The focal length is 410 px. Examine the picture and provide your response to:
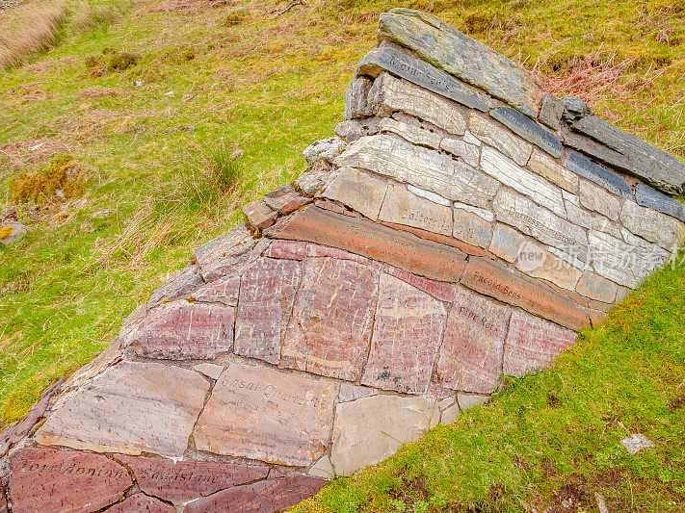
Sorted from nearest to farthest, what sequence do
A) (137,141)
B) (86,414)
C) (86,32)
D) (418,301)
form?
(86,414) < (418,301) < (137,141) < (86,32)

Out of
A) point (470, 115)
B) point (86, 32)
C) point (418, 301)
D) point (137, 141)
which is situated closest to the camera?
point (418, 301)

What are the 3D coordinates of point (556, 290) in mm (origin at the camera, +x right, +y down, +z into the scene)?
(1962, 310, 3745)

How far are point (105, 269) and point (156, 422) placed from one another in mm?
3477

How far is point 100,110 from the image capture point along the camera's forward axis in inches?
377

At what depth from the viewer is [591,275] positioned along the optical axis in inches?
154

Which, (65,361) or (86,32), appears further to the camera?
(86,32)

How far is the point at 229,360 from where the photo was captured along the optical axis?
294 centimetres

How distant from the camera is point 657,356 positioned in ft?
11.0

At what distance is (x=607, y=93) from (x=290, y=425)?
26.5 ft

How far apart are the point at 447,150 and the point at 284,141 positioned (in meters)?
4.75

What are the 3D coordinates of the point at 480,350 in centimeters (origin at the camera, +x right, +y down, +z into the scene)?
(113, 77, 336)

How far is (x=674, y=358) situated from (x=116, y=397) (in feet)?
13.8

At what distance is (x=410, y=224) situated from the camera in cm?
332

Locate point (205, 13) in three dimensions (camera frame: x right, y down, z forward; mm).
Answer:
(-5036, -8947, 15180)

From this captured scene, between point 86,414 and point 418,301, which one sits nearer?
point 86,414

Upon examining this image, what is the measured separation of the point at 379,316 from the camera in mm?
3142

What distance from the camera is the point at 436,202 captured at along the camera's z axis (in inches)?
135

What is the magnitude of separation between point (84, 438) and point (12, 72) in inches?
559

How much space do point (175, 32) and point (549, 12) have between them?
445 inches

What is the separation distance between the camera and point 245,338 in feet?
9.68

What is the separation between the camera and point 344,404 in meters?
3.02
